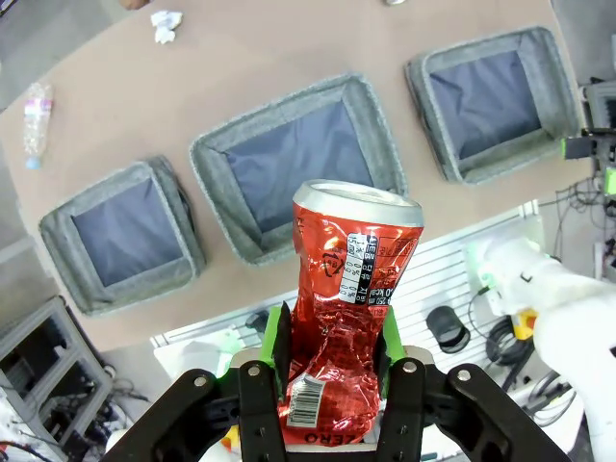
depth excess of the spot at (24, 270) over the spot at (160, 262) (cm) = 92.1
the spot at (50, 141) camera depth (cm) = 53.9
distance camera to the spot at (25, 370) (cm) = 145.5
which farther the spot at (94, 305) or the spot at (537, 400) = spot at (537, 400)
